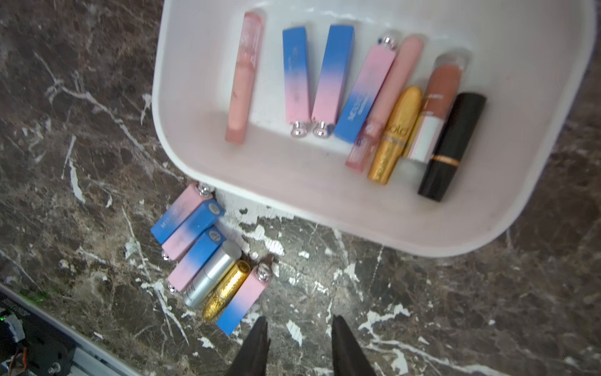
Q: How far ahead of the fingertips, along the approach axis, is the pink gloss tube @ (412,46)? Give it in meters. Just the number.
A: 0.127
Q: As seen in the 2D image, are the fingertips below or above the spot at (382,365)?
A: Above
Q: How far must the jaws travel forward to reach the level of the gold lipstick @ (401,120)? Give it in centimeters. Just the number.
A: 10.6
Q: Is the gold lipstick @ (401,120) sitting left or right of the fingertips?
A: right
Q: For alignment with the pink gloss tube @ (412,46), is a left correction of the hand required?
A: Nope
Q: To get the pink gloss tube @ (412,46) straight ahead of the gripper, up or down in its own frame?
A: up
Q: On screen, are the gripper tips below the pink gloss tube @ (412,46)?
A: Yep
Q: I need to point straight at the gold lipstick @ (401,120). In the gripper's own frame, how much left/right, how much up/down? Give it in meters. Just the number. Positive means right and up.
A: [0.079, 0.058]
